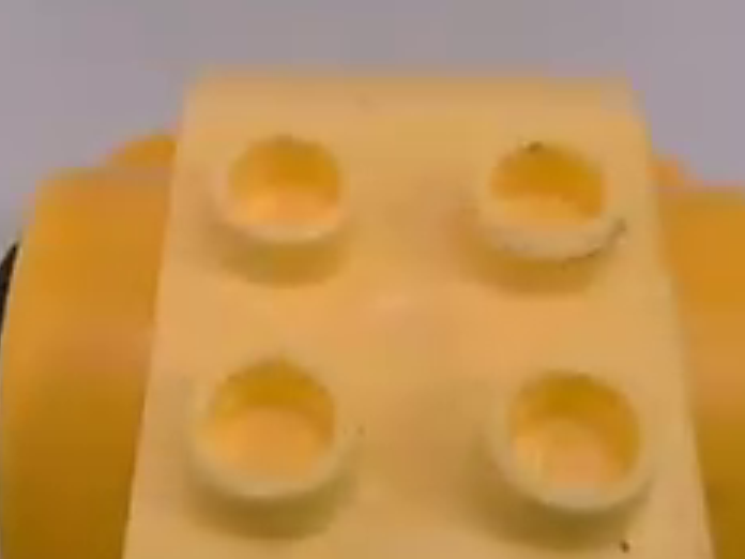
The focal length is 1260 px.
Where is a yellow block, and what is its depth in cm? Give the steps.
Location: (422, 489)
Opposite edges: (148, 382), (684, 398)
Size in pixels = sqrt((684 - 148)^2 + (398 - 382)^2) = 536 px
Actual size: about 3.3 cm
Distance = focal length * actual size / size in pixels = 1260 * 3.3 / 536 = 7.8 cm
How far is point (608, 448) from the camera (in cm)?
7.5
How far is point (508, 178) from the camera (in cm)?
8.5
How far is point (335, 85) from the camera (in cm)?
9.0
